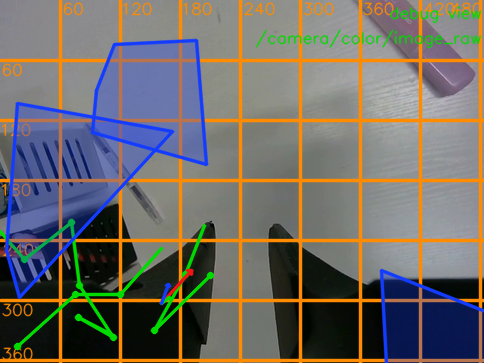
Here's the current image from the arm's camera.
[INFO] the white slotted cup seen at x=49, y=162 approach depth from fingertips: 13.3cm
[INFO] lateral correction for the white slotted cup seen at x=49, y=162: 19.5cm to the left
